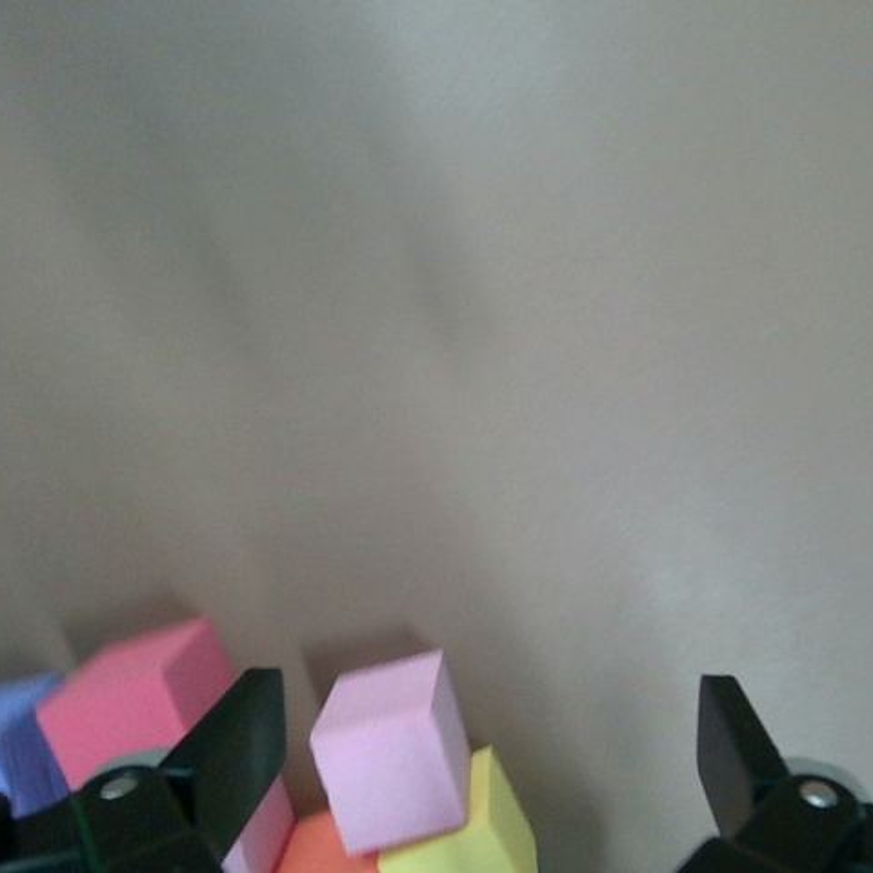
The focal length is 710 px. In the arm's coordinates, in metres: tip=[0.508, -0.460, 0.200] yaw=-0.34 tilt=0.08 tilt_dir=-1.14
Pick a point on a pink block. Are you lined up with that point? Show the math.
Pink block: at (150, 686)
Spot straight below the gripper: (495, 506)
Gap right in the picture ≈ -0.158 m
Gap up in the picture ≈ -0.066 m
Picture right, in the arm's axes = (cos(yaw), sin(yaw)) = (cos(-0.34), sin(-0.34)) = (0.943, -0.333)
Picture up, in the arm's axes = (-sin(yaw), cos(yaw)) = (0.333, 0.943)
Move = gap right × picture right + gap up × picture up = -0.158 × (0.943, -0.333) + (-0.066) × (0.333, 0.943) = (-0.171, -0.010) m
New position = tip + move = (0.508, -0.460) + (-0.171, -0.010) = (0.337, -0.470) m
Length of the move = √((-0.171)² + (-0.010)²) = 0.171 m
Lined up (within 0.02 m)? 0.171 ≥ 0.02, so no
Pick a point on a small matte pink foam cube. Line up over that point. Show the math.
Small matte pink foam cube: at (391, 753)
Spot straight below the gripper: (495, 506)
Gap right in the picture ≈ -0.049 m
Gap up in the picture ≈ -0.096 m
Picture right, in the arm's axes = (cos(yaw), sin(yaw)) = (cos(-0.34), sin(-0.34)) = (0.943, -0.333)
Picture up, in the arm's axes = (-sin(yaw), cos(yaw)) = (0.333, 0.943)
Move = gap right × picture right + gap up × picture up = -0.049 × (0.943, -0.333) + (-0.096) × (0.333, 0.943) = (-0.078, -0.074) m
New position = tip + move = (0.508, -0.460) + (-0.078, -0.074) = (0.430, -0.534) m
Length of the move = √((-0.078)² + (-0.074)²) = 0.108 m
Lined up to begin with (within 0.02 m)? 0.108 ≥ 0.02, so no
